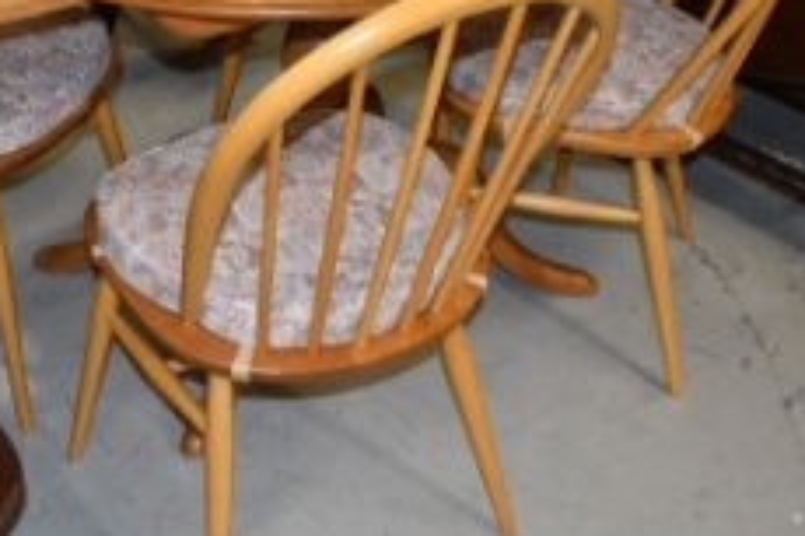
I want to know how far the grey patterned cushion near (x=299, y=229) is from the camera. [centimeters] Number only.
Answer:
180.5
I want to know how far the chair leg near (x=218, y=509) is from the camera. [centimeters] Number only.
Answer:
181.1
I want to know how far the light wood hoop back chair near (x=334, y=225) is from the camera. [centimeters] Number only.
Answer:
158.8
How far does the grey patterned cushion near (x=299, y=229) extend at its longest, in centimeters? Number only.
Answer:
39.9
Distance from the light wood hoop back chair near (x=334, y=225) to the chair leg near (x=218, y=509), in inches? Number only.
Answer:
16.1
